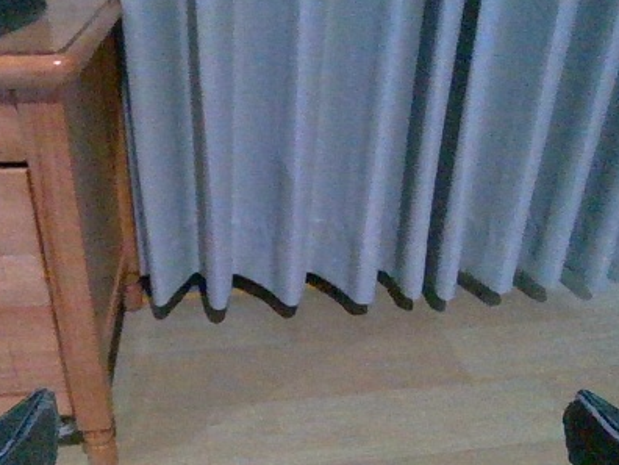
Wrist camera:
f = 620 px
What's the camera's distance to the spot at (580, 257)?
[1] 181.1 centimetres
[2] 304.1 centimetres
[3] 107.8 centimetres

3

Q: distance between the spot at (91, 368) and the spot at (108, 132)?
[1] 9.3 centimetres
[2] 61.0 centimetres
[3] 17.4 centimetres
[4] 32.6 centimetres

4

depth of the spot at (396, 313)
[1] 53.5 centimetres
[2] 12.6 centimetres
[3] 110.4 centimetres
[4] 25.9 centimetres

3

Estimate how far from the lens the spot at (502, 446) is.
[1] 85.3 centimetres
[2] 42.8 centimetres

1

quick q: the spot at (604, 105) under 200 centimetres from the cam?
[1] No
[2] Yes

2

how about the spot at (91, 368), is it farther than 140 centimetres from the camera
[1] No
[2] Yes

1

